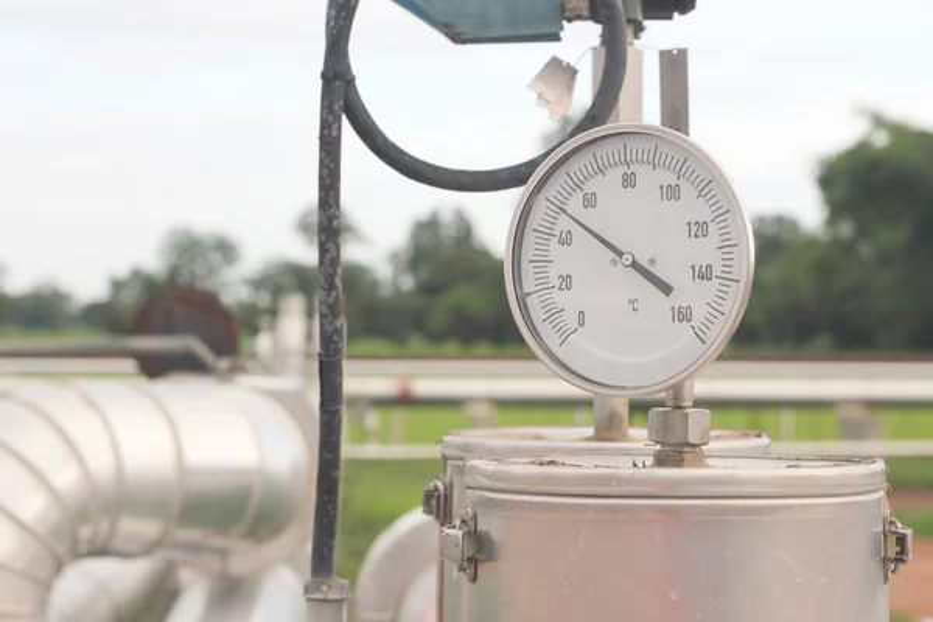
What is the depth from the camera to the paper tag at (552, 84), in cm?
229.7
